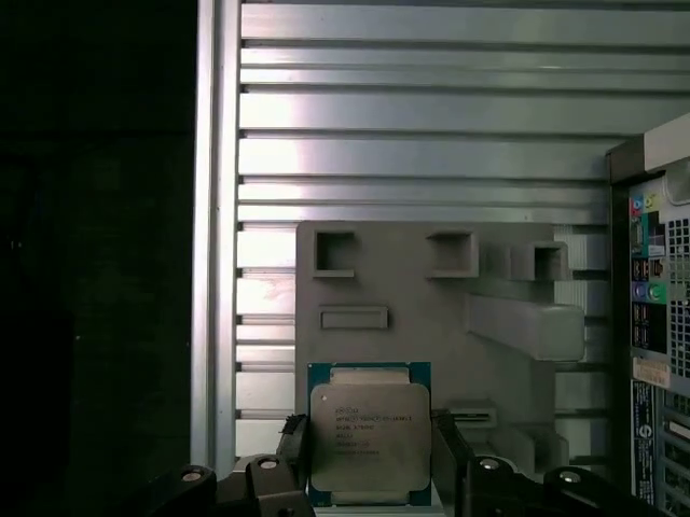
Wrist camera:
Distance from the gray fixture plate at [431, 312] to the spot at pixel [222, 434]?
20.4 cm
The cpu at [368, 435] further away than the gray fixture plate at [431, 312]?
nope
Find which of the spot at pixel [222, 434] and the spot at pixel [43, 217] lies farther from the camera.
the spot at pixel [43, 217]
